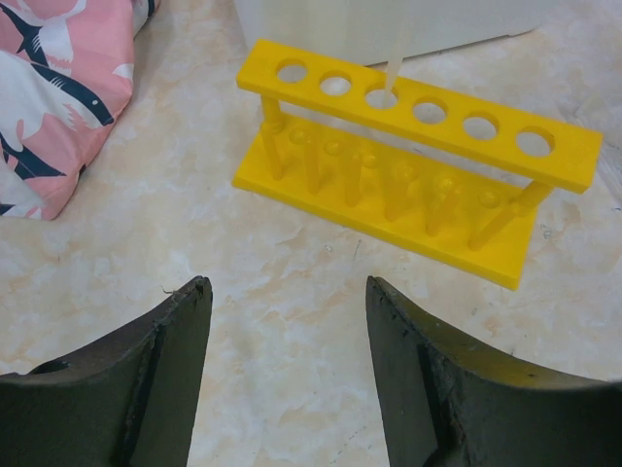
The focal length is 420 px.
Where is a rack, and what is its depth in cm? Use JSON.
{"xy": [452, 136], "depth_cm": 25.3}
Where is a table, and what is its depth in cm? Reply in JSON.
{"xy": [160, 243], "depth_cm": 34.6}
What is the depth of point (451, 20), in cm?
35.5
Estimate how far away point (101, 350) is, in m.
0.083
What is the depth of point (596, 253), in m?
0.310
